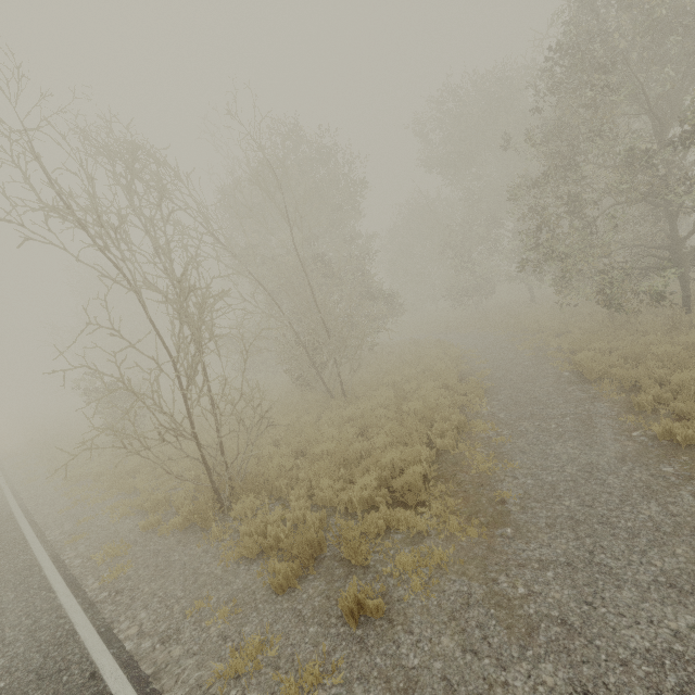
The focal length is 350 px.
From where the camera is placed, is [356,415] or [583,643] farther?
[356,415]

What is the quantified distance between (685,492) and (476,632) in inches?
160

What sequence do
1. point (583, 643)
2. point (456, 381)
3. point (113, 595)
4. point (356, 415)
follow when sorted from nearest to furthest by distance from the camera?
point (583, 643) → point (113, 595) → point (356, 415) → point (456, 381)

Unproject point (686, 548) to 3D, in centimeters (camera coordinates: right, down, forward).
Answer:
(426, 253, 437)

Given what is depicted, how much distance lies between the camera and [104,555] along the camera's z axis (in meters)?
7.41

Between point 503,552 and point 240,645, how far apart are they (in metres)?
3.72

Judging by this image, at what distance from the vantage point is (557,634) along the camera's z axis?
11.8 feet

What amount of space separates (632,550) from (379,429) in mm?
6489

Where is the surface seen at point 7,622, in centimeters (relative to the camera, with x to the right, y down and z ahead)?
(-564, 456, 575)

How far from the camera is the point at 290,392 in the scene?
17.3 metres

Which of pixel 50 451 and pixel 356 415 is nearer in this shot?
pixel 356 415

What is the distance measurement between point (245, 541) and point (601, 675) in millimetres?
4943

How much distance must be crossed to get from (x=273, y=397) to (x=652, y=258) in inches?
735

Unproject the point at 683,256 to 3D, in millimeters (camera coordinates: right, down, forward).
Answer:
(12347, -3331, 12766)

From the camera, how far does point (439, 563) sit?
194 inches

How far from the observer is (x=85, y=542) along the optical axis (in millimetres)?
8195

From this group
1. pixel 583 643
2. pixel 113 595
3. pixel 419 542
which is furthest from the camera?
pixel 113 595

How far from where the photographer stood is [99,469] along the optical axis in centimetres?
1244

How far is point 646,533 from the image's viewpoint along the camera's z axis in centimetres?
473

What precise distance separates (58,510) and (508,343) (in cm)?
1889

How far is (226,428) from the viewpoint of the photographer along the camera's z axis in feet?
46.7

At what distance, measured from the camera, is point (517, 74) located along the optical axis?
75.7ft
